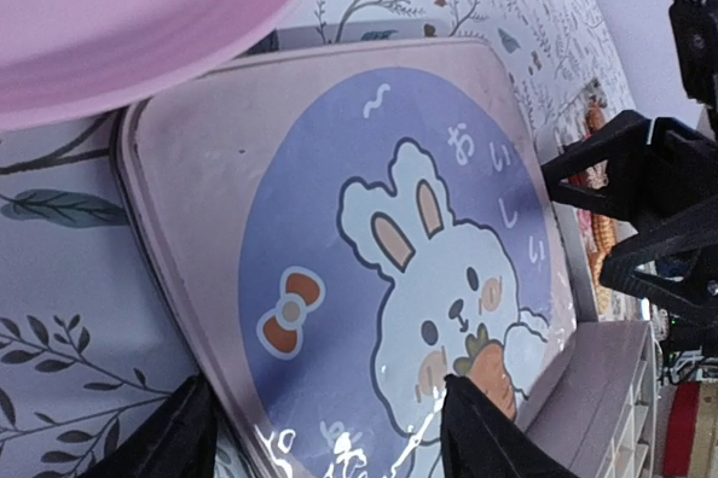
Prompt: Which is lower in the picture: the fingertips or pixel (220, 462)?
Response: pixel (220, 462)

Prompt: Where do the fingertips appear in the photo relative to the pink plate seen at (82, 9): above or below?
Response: below

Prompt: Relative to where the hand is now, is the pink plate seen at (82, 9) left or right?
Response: left

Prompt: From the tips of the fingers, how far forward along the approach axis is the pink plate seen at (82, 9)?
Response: ~1.5in

